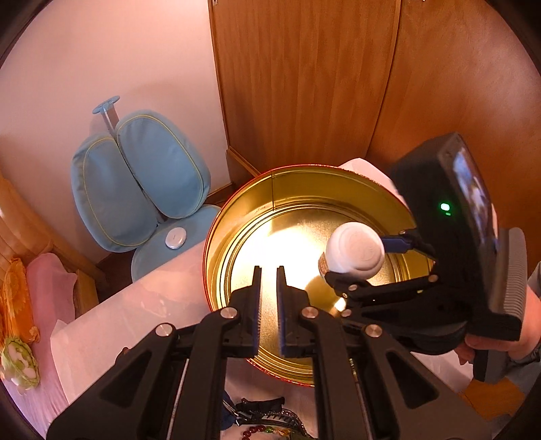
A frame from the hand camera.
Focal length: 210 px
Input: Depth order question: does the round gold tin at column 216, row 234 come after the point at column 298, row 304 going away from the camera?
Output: yes
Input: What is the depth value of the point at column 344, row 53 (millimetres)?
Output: 295
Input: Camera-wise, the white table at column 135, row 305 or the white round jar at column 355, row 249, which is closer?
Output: white round jar
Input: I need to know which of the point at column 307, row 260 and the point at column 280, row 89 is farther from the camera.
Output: point at column 280, row 89
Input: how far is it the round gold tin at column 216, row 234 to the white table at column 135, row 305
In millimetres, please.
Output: 173
